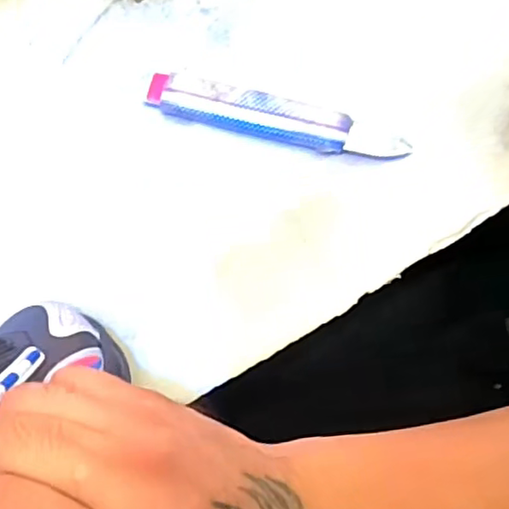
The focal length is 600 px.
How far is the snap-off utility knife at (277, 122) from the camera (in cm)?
37.4
